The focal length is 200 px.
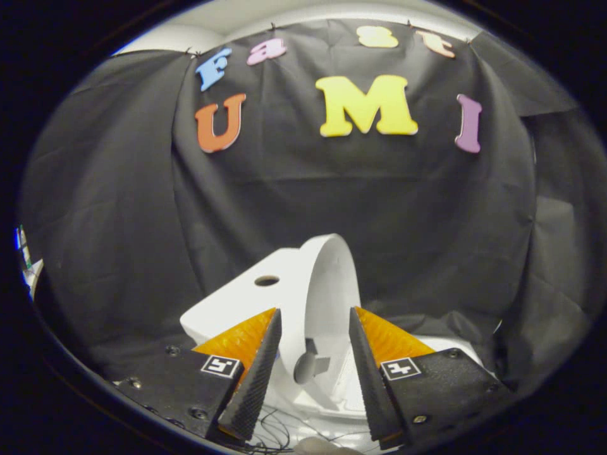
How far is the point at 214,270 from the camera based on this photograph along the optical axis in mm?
1104

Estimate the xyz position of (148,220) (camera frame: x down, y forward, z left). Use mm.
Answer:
(-47, 834, 815)

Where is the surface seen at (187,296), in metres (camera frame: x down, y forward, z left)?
(0.466, 1.020, 0.714)

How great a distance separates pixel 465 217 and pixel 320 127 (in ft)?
2.654

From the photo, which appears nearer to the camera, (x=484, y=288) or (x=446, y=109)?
(x=446, y=109)

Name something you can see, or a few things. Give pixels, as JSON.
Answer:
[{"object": "white tank", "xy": [241, 297]}]

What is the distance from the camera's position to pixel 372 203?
2.745 ft

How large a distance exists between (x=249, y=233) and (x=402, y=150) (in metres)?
0.835

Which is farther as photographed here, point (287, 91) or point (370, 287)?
point (370, 287)

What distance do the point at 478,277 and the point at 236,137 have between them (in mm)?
1500

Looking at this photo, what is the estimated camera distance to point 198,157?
91.7 cm

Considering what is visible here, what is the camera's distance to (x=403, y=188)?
30.55 inches

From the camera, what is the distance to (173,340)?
76.7cm

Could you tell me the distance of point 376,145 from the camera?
2.384 feet

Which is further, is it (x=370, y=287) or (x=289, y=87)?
(x=370, y=287)

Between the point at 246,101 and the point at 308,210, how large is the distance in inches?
27.90

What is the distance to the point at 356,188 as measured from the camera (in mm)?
830

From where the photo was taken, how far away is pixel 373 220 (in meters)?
0.867
